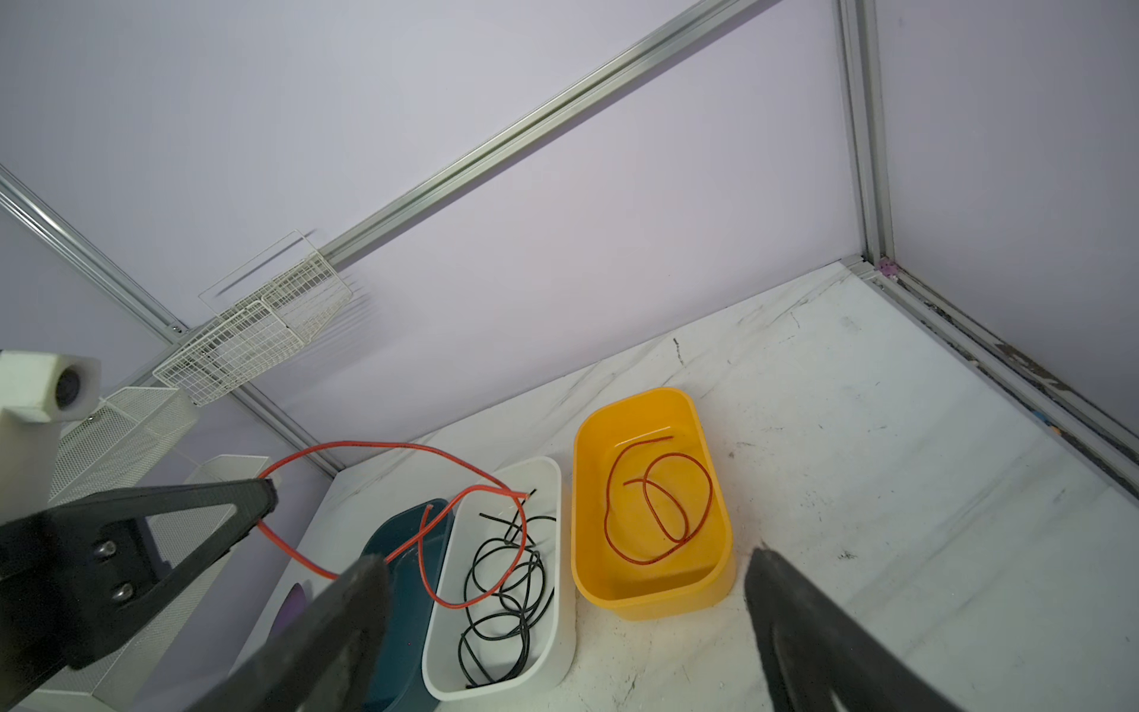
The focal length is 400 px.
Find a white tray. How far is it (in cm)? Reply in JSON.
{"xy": [535, 473], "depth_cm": 56.2}
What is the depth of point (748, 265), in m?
0.67
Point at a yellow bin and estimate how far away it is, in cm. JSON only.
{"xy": [670, 594], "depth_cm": 34.6}
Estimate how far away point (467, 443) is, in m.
0.77
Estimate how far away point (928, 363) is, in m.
0.45
